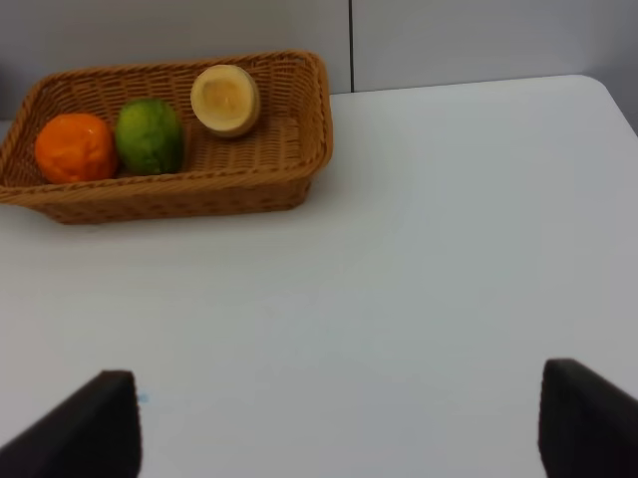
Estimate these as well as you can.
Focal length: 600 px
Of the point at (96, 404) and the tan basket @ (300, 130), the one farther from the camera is the tan basket @ (300, 130).
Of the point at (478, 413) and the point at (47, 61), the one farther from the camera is the point at (47, 61).
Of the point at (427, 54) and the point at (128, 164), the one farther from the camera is the point at (427, 54).
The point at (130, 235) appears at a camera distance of 54.3 centimeters.
